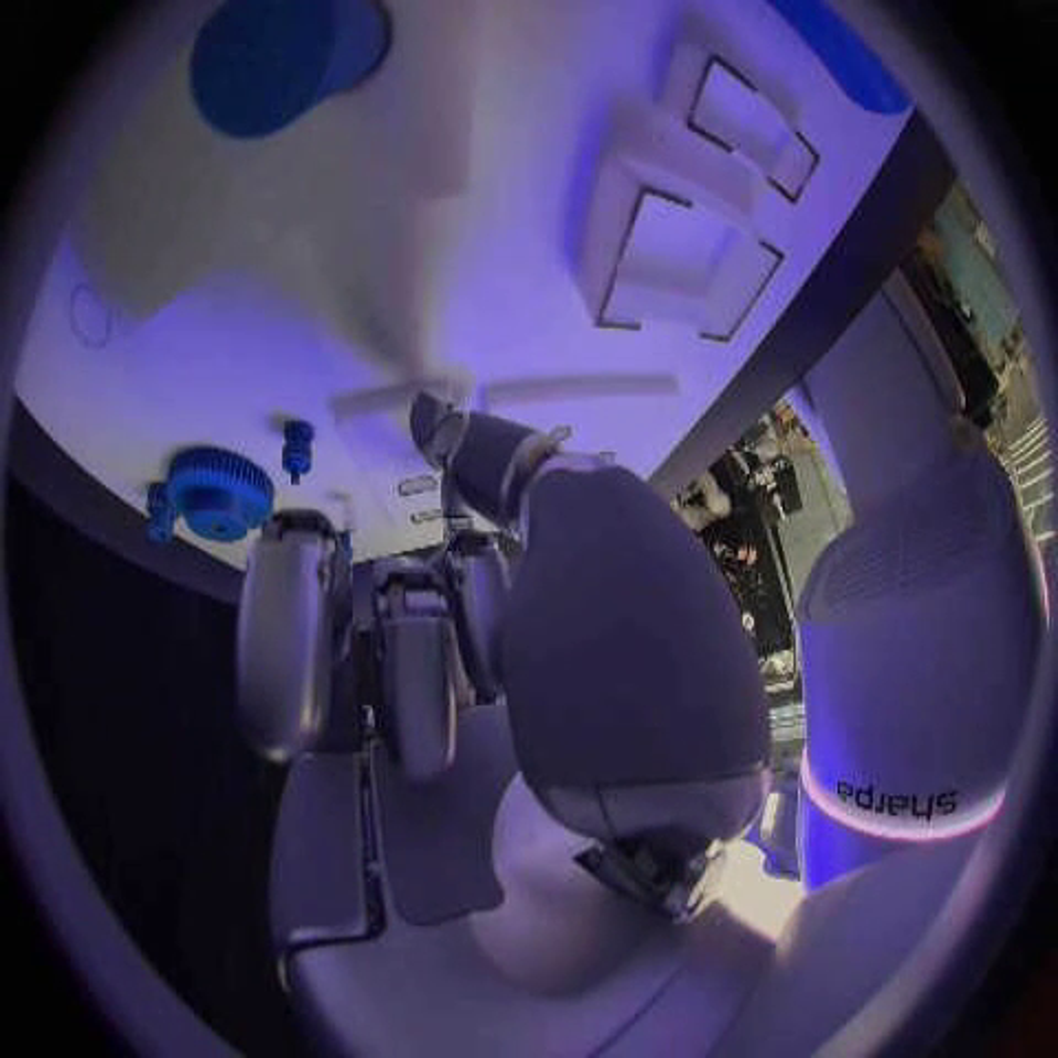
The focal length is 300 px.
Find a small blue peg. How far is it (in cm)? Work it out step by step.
Location: (298, 441)
Endpoints: (298, 419), (298, 481)
Apparent size = 481 - 419 = 62 px
Real size ≈ 2.2 cm
Distance from the camera = focal length × real size / apparent size = 300 × 2.2 / 62 = 10.6 cm
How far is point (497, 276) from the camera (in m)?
0.086
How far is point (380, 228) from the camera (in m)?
0.062
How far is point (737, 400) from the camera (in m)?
0.190
